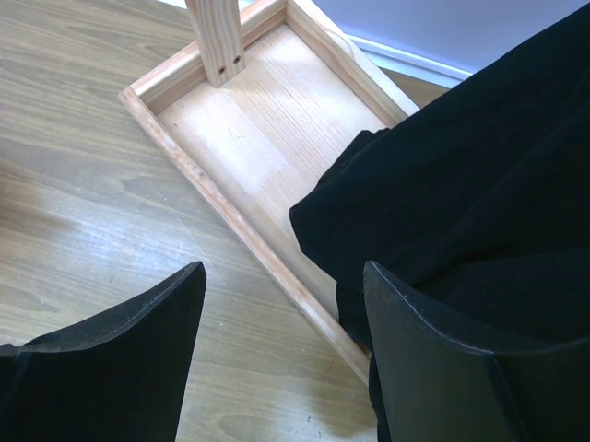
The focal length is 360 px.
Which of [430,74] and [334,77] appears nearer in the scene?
[334,77]

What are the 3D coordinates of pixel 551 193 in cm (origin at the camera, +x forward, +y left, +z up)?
(16.6, -11.8, 1.4)

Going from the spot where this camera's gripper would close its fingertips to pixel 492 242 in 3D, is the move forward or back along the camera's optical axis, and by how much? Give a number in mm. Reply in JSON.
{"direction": "forward", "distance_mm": 43}

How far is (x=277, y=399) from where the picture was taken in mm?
372

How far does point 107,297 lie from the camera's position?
14.96 inches

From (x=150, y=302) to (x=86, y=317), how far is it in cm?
33.6

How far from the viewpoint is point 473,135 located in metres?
0.242

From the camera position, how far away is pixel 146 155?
0.414 m

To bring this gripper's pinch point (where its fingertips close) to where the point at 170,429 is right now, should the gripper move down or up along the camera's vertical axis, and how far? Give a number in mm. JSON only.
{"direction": "down", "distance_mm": 43}

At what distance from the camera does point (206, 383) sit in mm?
370

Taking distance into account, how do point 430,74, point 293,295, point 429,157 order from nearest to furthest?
1. point 429,157
2. point 293,295
3. point 430,74

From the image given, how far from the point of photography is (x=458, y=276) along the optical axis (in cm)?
20.7

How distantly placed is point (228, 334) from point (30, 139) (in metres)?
0.316

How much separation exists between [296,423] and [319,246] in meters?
0.185

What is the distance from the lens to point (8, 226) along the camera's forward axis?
0.387 meters

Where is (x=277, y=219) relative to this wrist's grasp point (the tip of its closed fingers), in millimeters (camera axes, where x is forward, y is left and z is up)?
(255, 16, 23)

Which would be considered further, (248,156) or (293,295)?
(248,156)

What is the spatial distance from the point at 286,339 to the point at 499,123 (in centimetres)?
28.1

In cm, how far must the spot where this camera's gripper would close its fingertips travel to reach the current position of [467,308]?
10.3

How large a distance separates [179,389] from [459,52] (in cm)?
49.1

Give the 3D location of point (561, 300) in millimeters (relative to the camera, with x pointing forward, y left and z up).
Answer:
(135, -100, -29)

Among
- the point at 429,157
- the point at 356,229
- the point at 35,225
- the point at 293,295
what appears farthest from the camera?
the point at 35,225

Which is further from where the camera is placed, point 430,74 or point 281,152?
point 430,74

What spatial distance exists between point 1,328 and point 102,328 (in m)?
0.392

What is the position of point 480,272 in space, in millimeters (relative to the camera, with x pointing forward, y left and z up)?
(185, -94, -25)

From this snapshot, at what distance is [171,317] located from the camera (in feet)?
0.359

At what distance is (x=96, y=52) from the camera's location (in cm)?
43.5
